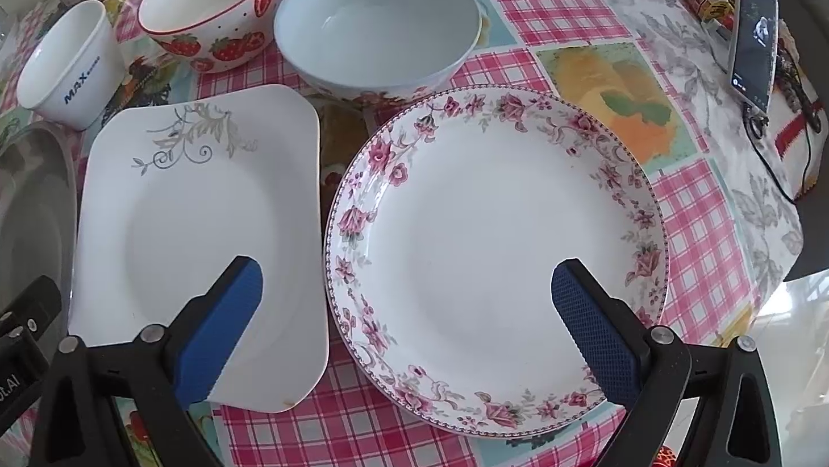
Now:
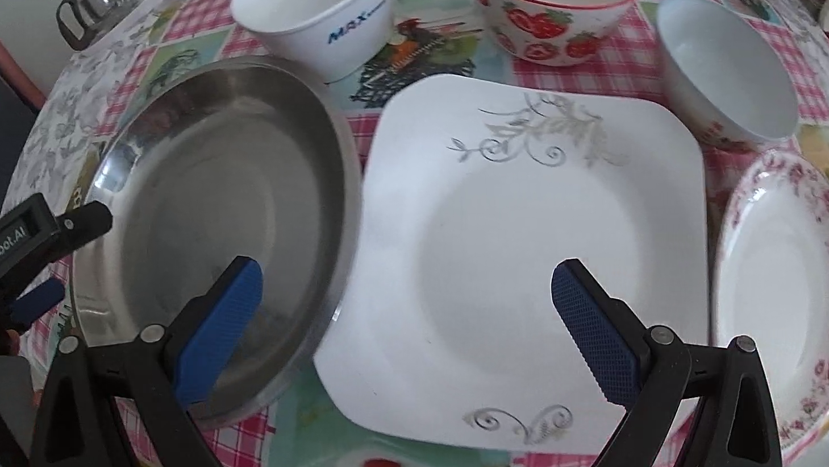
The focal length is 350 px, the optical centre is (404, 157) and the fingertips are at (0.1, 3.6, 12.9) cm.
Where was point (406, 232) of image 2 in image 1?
[114, 240]
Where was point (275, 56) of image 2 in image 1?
[45, 120]
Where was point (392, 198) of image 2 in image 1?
[100, 216]
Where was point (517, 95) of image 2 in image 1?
[170, 112]
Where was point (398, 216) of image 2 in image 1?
[106, 230]
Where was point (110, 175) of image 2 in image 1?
out of view
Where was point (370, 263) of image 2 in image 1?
[91, 271]
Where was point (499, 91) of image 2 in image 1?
[158, 112]
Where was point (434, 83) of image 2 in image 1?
[117, 119]
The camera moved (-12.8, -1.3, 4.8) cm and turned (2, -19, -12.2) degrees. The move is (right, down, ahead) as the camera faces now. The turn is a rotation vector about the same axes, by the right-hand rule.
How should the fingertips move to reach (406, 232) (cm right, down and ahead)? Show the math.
Match in image 1: (114, 240)
Lens distortion: too large to triangulate
Estimated depth ≈ 16.0 cm
Right of the camera = (x - centre x) * depth / focal length = (406 - 404) * 16.0 / 350 = 0.1 cm
Down from the camera = (y - centre y) * depth / focal length = (232 - 157) * 16.0 / 350 = 3.4 cm
Offset = (right, down, depth) - fingertips = (0.1, 3.4, 16.0) - (0.1, 3.6, 12.9) = (0.0, -0.2, 3.1) cm
Between the fingers? no
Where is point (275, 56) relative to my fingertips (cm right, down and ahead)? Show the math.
Match in image 1: (45, 120)
Lens distortion: too large to triangulate
Estimated depth ≈ 20.7 cm
Right of the camera ≈ -8.3 cm
Down from the camera ≈ -6.4 cm
Offset = (right, down, depth) - fingertips = (-8.3, -6.4, 20.7) - (0.1, 3.6, 12.9) = (-8.4, -10.0, 7.8) cm
Between the fingers? no
